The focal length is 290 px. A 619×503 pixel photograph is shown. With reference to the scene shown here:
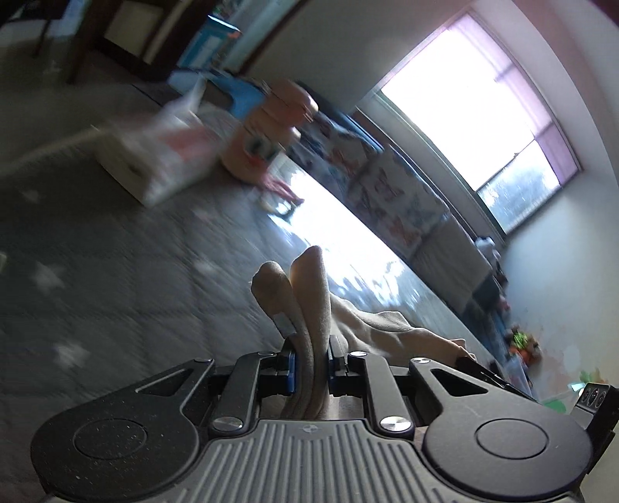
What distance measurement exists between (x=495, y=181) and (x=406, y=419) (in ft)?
10.375

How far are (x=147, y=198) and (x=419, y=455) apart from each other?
0.294 meters

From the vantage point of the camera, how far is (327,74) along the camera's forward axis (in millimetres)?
1614

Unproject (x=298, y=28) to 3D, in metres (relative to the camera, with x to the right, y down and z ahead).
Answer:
(-0.095, -1.675, 1.450)

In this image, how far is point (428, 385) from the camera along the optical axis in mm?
74

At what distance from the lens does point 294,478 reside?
1.72 inches

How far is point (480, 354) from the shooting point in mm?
697

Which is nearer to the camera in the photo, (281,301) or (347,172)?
(281,301)

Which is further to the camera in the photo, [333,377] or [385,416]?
[333,377]

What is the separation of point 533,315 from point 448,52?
2.459 metres

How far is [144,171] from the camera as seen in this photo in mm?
230

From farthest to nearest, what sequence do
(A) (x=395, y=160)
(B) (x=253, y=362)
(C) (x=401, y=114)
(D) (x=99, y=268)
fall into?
(C) (x=401, y=114) → (A) (x=395, y=160) → (D) (x=99, y=268) → (B) (x=253, y=362)

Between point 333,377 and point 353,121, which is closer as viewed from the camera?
point 333,377

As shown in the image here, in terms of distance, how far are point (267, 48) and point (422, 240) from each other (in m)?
1.766

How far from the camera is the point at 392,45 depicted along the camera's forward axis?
4.647 ft

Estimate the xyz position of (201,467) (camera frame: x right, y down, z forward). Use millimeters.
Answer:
(-22, 39, 44)

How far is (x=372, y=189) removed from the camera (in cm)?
173.6

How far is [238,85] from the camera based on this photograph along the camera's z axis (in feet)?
3.931

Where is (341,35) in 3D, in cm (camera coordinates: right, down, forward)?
(19.8, -158.6, 143.9)

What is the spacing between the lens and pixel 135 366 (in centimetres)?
16.4

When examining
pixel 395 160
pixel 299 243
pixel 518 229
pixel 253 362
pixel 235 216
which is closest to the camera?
pixel 253 362

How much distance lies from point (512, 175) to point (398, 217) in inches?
68.83

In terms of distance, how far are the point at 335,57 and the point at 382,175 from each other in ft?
2.945
